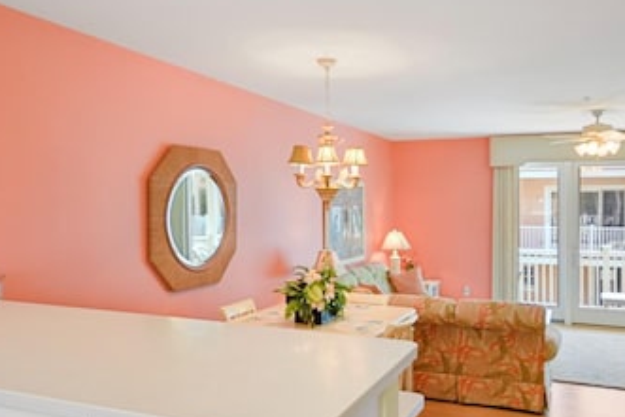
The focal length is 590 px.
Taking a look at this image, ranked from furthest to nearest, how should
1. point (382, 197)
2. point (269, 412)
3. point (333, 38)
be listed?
point (382, 197) → point (333, 38) → point (269, 412)

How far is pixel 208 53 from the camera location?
3.84 m

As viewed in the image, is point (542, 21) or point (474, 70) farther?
point (474, 70)

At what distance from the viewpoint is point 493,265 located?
781 cm

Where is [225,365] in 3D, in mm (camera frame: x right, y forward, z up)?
(-224, 1516, -410)

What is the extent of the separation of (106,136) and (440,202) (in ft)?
18.2

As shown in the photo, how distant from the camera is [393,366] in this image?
150cm

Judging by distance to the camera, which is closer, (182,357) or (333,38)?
(182,357)

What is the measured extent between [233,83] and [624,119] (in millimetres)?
4294

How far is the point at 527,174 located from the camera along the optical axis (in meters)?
8.15

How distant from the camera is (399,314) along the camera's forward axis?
4.00 m

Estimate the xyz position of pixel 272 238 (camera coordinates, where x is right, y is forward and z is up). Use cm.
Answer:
(-34, 523, -28)

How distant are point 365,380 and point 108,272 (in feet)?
8.18

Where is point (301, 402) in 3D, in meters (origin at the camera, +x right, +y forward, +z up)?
(-0.02, 1.20, -0.41)

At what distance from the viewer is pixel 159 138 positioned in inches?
155

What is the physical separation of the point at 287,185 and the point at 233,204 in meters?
1.04

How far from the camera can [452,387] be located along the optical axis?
4685 millimetres

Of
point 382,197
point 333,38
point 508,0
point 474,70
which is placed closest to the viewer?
point 508,0

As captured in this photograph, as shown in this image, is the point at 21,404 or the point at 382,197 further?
the point at 382,197

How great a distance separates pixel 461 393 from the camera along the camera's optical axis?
4.65 meters

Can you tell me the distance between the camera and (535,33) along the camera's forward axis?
3360 mm

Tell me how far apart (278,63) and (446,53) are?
110 cm

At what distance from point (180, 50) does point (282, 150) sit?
1.86 m
